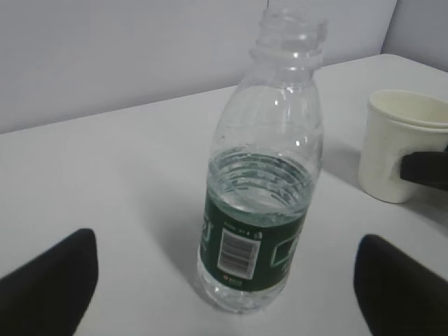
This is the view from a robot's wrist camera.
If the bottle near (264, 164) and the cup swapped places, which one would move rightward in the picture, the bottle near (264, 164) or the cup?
The bottle.
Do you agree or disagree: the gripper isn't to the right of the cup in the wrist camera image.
Agree.
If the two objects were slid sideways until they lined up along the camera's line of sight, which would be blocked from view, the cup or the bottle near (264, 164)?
The cup.
